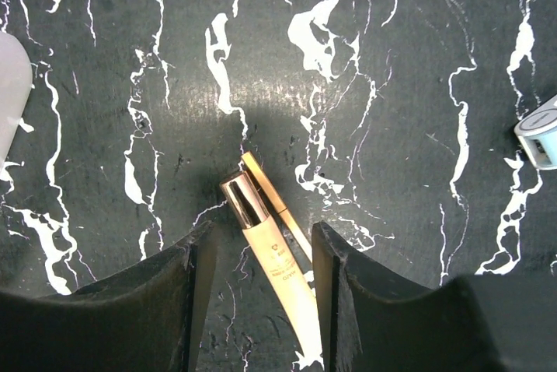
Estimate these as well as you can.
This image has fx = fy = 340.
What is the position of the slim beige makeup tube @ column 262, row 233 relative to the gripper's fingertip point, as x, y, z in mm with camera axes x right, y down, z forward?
(-2, 8, 40)
